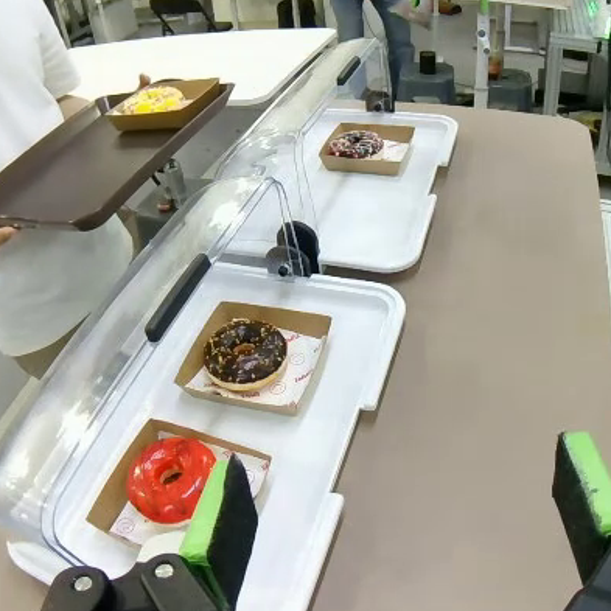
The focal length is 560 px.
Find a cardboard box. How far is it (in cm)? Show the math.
Location: (307, 324)
Edge pixels: (193, 343), (316, 367)
Span in the image = sqrt((316 - 193)^2 + (367 - 343)^2) = 125 px
Real span: about 14.2 cm
Depth = focal length * real span / span in the image = 560 * 14.2 / 125 = 63.6 cm
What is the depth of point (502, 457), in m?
0.54
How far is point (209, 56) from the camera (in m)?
1.54
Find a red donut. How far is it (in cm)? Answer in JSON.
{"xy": [168, 476], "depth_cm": 49.0}
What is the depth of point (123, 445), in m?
0.53
